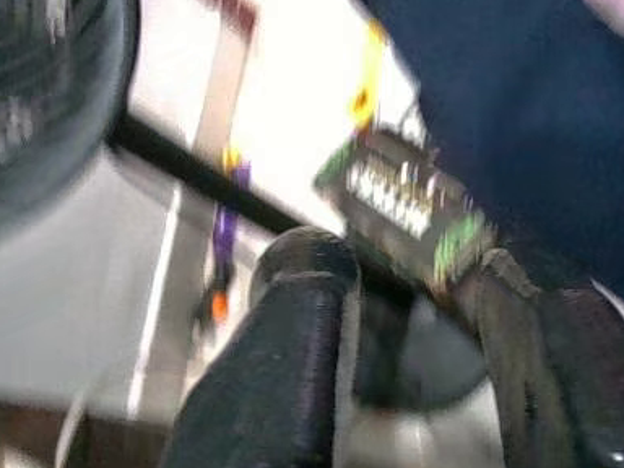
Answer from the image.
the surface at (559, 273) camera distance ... 0.078 meters
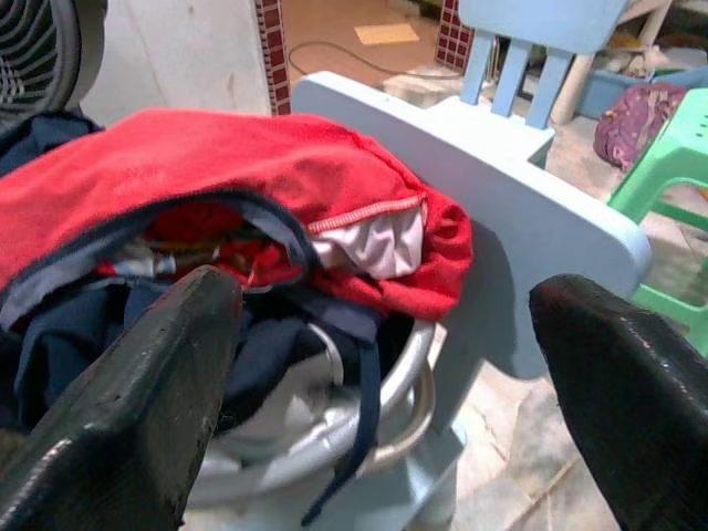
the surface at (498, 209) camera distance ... 0.369 meters
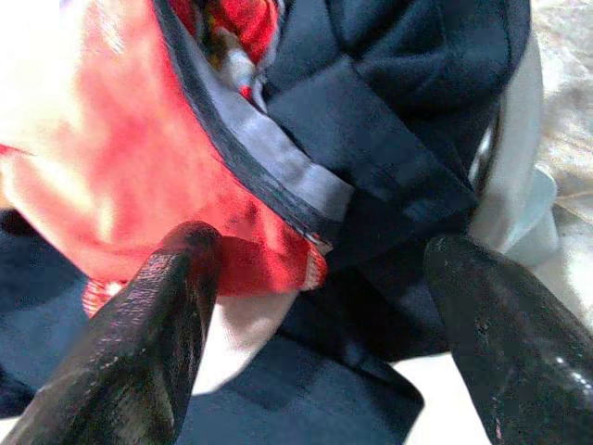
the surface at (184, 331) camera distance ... 0.070 meters
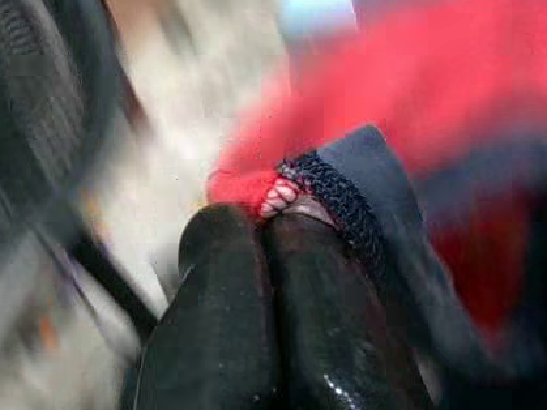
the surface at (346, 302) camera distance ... 0.062 meters
